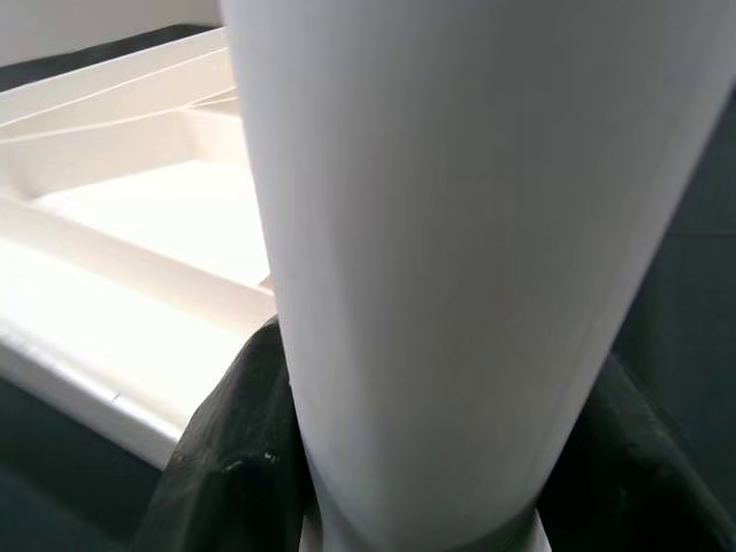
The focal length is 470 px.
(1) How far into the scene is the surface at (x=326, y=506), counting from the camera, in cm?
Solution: Depth: 6.4 centimetres.
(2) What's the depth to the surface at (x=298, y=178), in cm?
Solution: It's 5.3 centimetres away.
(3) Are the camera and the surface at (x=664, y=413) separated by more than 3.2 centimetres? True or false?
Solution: true
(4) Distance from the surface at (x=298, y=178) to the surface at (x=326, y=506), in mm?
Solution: Best guess: 44 millimetres.
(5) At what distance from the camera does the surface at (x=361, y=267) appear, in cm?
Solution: It's roughly 5.4 centimetres from the lens.
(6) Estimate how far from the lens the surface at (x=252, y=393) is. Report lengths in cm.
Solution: I'd estimate 6.2 centimetres.
